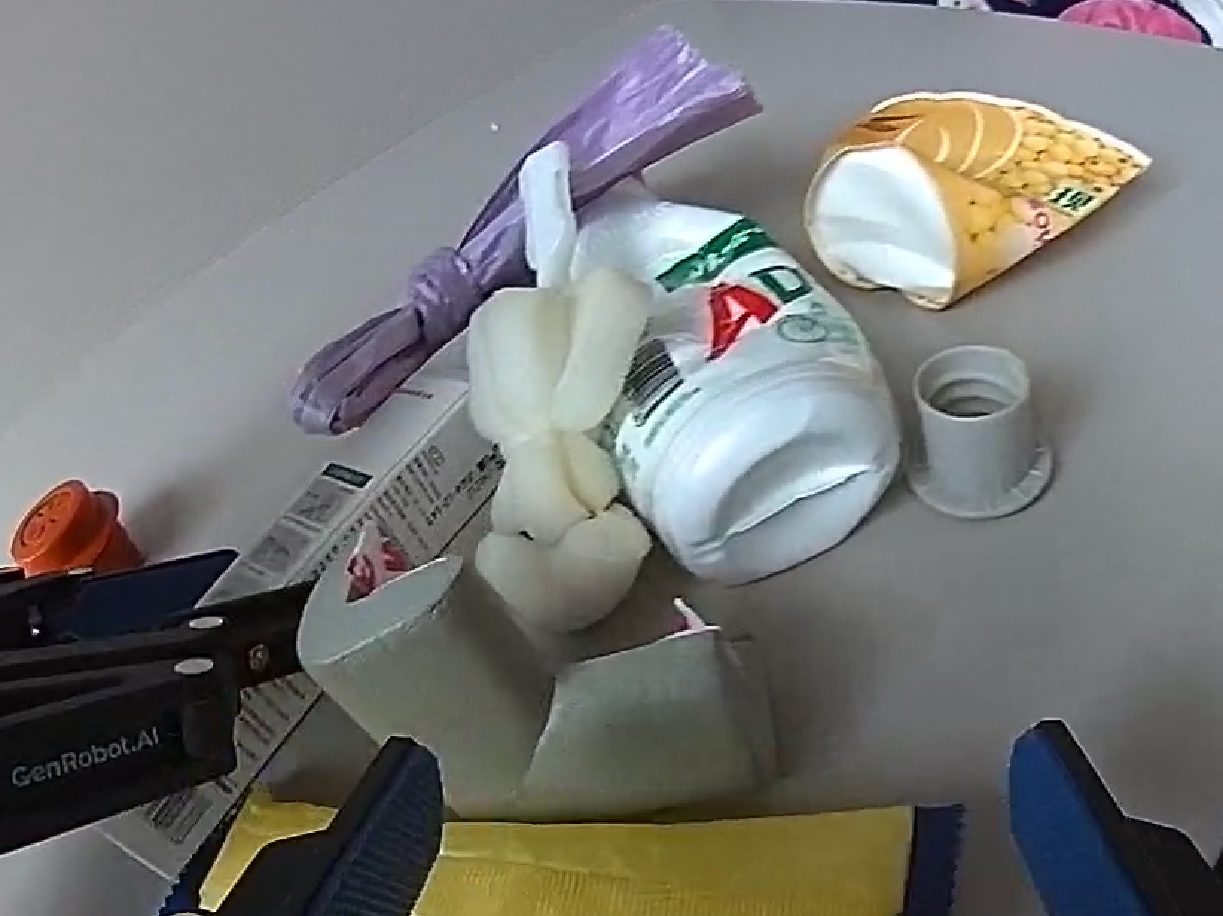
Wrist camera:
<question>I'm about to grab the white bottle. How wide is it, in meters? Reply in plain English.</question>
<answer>Something like 0.054 m.</answer>
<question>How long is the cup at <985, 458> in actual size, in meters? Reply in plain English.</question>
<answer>Roughly 0.036 m.</answer>
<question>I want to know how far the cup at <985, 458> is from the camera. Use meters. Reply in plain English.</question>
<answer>Approximately 0.178 m.</answer>
